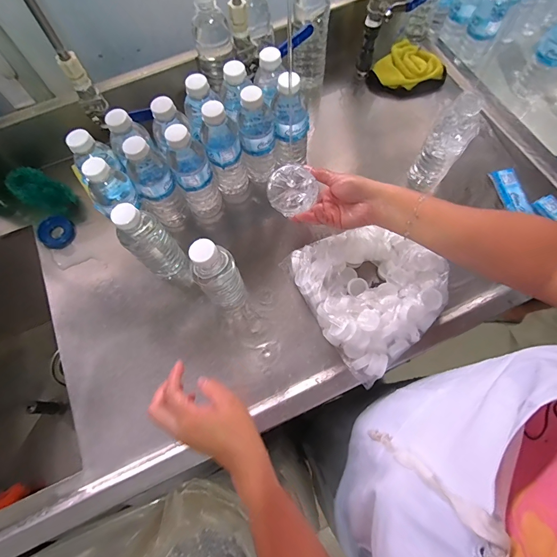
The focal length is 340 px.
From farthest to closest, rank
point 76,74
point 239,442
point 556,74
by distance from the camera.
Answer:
point 556,74, point 76,74, point 239,442

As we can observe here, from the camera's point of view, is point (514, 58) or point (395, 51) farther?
point (514, 58)

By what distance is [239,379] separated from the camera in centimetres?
49.7

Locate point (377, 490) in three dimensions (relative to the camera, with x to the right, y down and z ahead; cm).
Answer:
(8.3, 17.9, 28.5)

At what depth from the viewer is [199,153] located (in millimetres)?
503

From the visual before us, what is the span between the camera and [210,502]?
0.565 metres

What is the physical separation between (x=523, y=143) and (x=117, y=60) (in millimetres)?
765

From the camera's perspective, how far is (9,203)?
2.048 feet

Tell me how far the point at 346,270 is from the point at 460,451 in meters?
0.325

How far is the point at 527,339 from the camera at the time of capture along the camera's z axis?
128.9 cm

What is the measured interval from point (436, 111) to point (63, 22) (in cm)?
68.8

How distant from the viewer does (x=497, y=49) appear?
29.81 inches

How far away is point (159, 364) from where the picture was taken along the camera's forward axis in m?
0.514

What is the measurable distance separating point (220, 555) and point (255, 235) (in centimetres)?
59.3

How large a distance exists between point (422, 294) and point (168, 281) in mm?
390

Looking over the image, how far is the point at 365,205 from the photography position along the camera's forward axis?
0.458m

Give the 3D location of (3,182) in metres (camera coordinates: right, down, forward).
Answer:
(-0.488, -0.171, 0.601)

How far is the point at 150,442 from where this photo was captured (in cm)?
47.5

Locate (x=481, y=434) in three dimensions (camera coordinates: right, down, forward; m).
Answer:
(0.149, 0.114, 0.248)

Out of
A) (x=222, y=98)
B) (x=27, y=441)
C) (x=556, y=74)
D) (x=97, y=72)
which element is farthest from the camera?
(x=27, y=441)

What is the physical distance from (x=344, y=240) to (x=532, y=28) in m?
0.728

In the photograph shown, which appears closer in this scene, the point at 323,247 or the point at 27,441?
the point at 323,247

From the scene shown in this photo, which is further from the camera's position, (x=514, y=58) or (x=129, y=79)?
(x=514, y=58)
